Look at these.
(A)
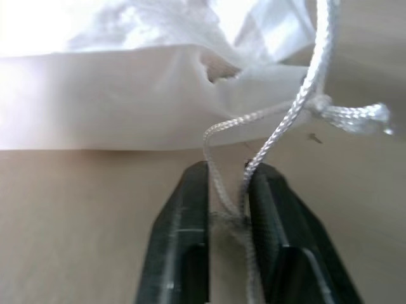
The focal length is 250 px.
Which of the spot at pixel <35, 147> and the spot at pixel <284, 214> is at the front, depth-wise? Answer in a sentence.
Measured from the camera, the closer of the spot at pixel <35, 147> and the spot at pixel <284, 214> is the spot at pixel <284, 214>.
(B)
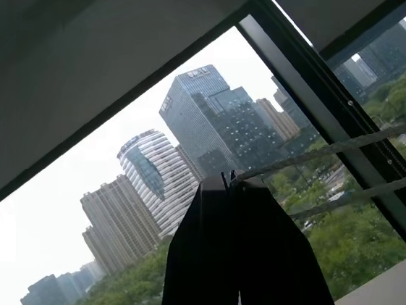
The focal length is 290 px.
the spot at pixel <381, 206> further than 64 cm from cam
yep
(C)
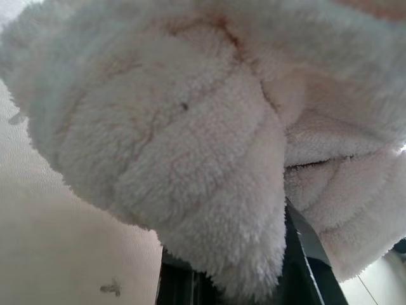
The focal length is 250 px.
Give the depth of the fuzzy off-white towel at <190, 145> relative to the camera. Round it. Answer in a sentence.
The estimated depth of the fuzzy off-white towel at <190, 145> from the camera is 5 cm.
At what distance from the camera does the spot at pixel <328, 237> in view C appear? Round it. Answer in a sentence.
From the lens, the spot at pixel <328, 237> in view C is about 9 cm away.
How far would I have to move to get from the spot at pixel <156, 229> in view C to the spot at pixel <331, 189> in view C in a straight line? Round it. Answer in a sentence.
Taking depth into account, the spot at pixel <156, 229> in view C and the spot at pixel <331, 189> in view C are 7 cm apart.
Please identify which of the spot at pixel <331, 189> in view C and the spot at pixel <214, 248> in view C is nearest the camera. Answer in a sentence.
Between the spot at pixel <214, 248> in view C and the spot at pixel <331, 189> in view C, the nearer to the camera turns out to be the spot at pixel <214, 248> in view C.
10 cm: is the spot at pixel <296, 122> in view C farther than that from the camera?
nope
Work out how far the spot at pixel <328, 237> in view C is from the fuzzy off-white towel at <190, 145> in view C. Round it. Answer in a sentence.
The distance from the spot at pixel <328, 237> in view C to the fuzzy off-white towel at <190, 145> in view C is 7 cm.
